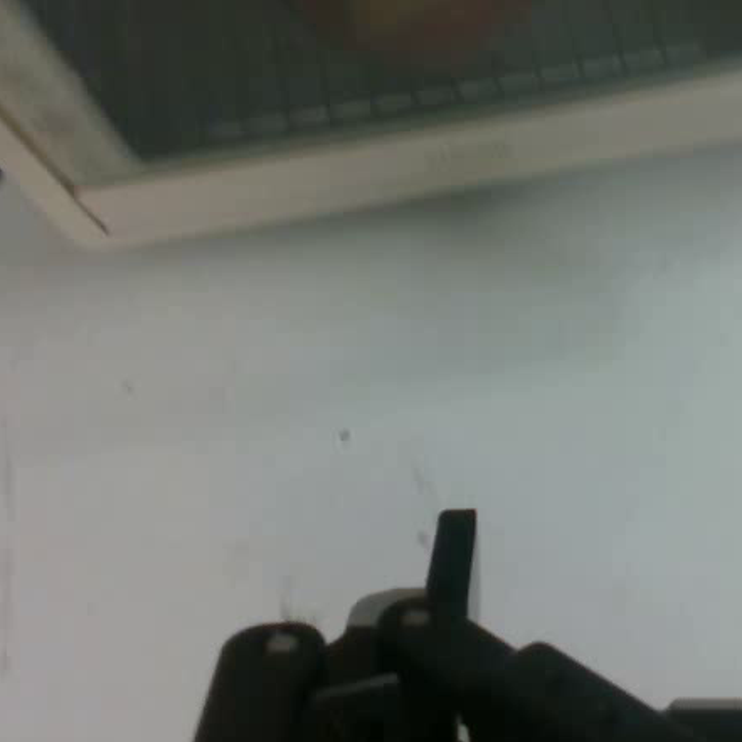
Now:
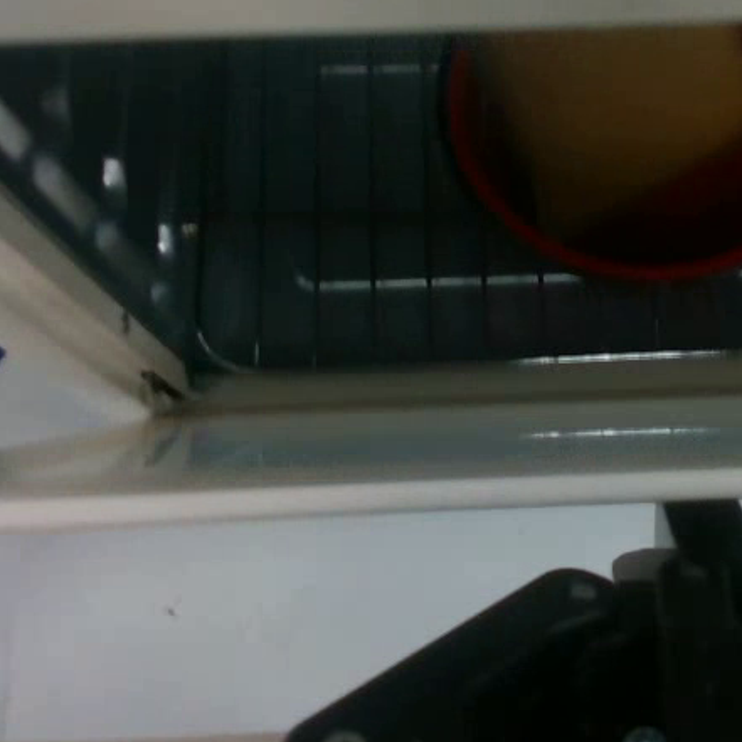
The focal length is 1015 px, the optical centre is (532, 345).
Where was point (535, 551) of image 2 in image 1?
[406, 296]
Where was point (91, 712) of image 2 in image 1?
[81, 449]
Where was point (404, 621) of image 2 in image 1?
[312, 357]
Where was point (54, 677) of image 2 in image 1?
[50, 429]
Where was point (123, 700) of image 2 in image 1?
[105, 438]
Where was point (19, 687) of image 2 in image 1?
[23, 440]
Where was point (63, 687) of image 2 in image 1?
[57, 435]
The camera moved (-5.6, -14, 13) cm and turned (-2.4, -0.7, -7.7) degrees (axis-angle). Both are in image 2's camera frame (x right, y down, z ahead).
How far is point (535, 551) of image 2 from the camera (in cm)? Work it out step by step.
Same point in image 1: (406, 296)
Lens distortion: small
With the camera's turn undone = (406, 296) rotated by (2.4, 0.7, 7.7) degrees = (429, 238)
Disparity in y = 238 - 551 = -313 px
Pixels from centre = 238 - 345 = -107 px
Depth = (focal length × move down - pixels from centre × move ahead) / disparity = (1015 × (-14) - (-107) × 13) / (-313) = (-14210 - (-1391)) / (-313) = -12819 / (-313) = 41.0 cm
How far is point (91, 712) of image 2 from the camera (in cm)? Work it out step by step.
Same point in image 1: (81, 449)
Lens distortion: small
With the camera's turn undone = (81, 449) rotated by (2.4, 0.7, 7.7) degrees = (90, 346)
Disparity in y = 346 - 712 = -366 px
Pixels from centre = 346 - 345 = 1 px
Depth = (focal length × move down - pixels from centre × move ahead) / disparity = (1015 × (-14) - 1 × 13) / (-366) = (-14210 - 13) / (-366) = -14223 / (-366) = 38.9 cm
